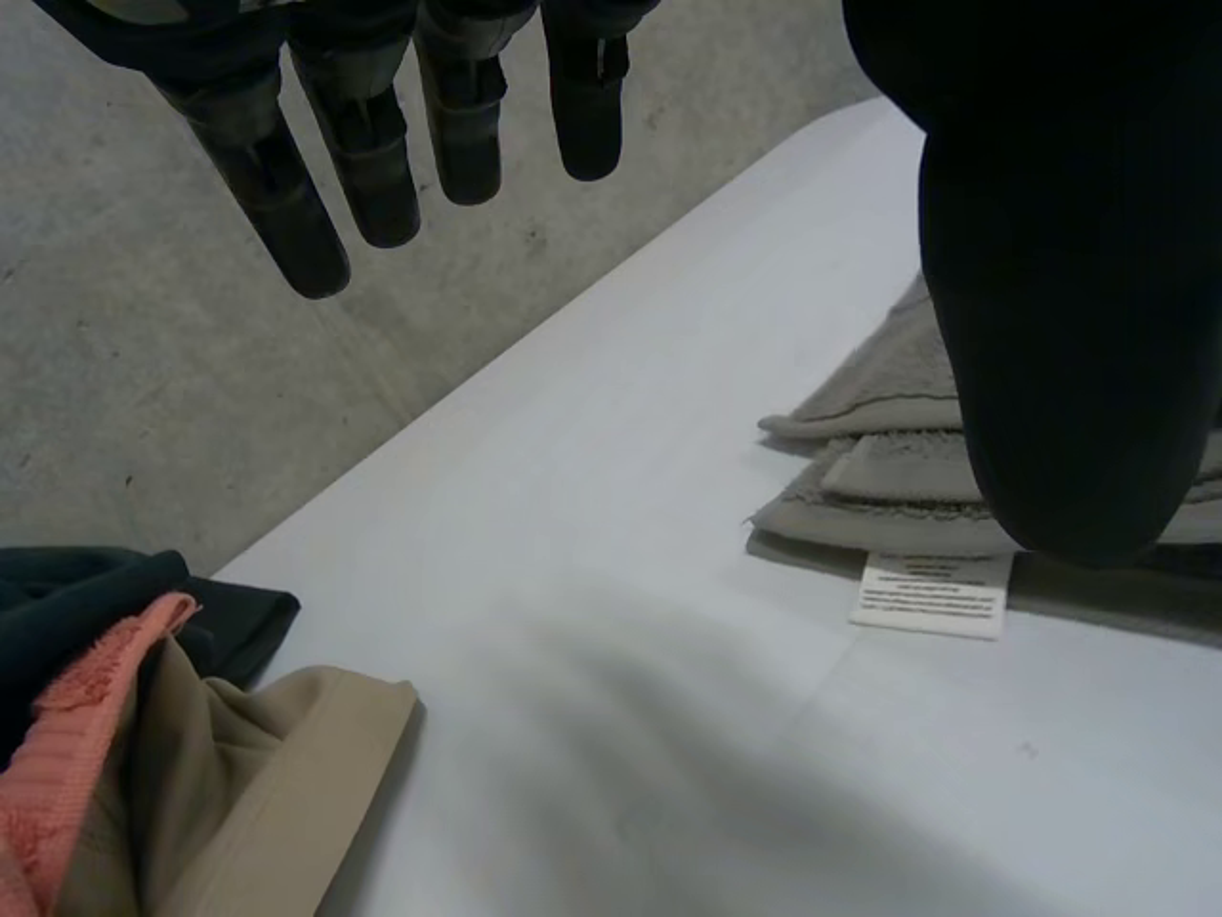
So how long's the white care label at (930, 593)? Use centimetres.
around 4.4 cm
